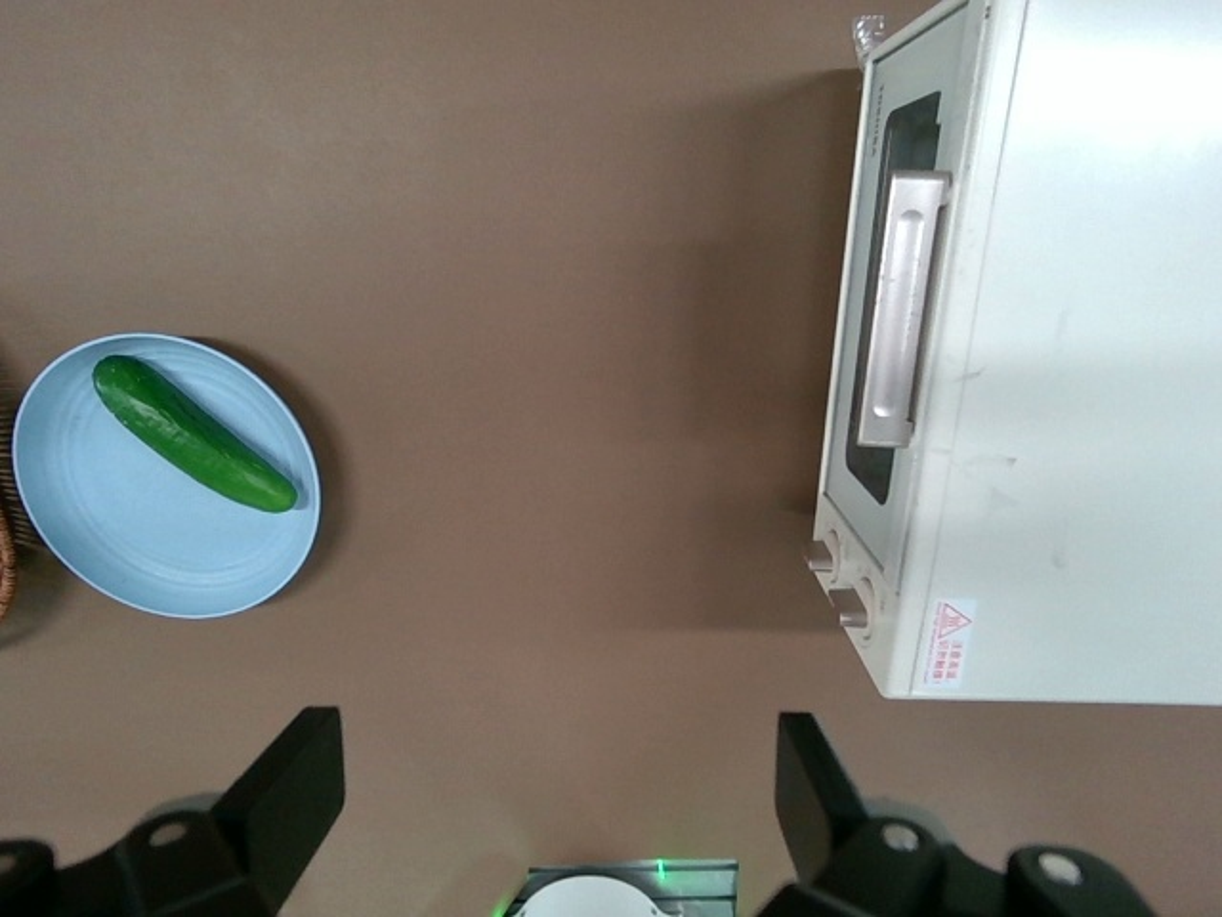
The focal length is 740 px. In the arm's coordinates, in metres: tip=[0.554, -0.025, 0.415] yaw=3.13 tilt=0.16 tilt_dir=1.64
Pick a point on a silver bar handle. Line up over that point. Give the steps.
Silver bar handle: pixel (919, 195)
Going straight down, the gripper lands at: (601, 373)
Error right in the picture ≈ 0.154 m
Error up in the picture ≈ 0.114 m
Picture right, in the arm's axes = (cos(yaw), sin(yaw)) = (cos(3.13), sin(3.13)) = (-1.000, 0.012)
Picture up, in the arm's axes = (-sin(yaw), cos(yaw)) = (-0.012, -1.000)
Move = error right × picture right + error up × picture up = 0.154 × (-1.000, 0.012) + 0.114 × (-0.012, -1.000) = (-0.155, -0.112) m
Goal = tip + move = (0.554, -0.025) + (-0.155, -0.112) = (0.399, -0.137) m
Length of the move = √((-0.155)² + (-0.112)²) = 0.191 m
Lined up already (within 0.02 m)? 0.191 ≥ 0.02, so no
